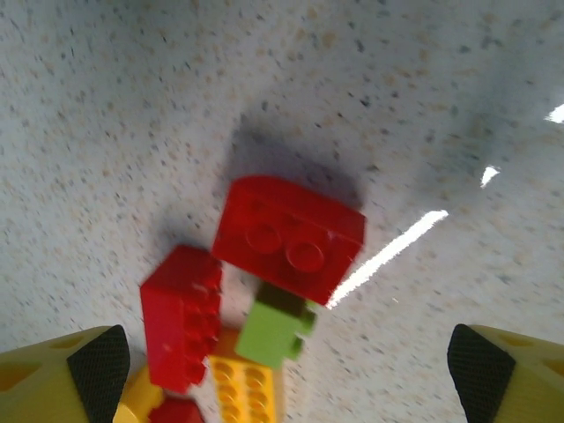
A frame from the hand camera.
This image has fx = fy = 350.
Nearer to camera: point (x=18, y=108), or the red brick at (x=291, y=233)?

The red brick at (x=291, y=233).

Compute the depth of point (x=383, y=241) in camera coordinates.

0.134 meters.

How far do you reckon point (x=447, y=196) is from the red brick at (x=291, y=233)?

0.056 meters.

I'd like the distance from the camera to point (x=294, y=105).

0.119 meters.

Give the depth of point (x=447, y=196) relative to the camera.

0.120 meters.

